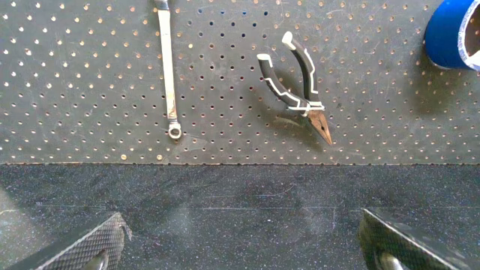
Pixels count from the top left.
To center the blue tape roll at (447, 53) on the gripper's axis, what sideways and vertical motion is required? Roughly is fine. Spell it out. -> nine inches to the right / one inch up
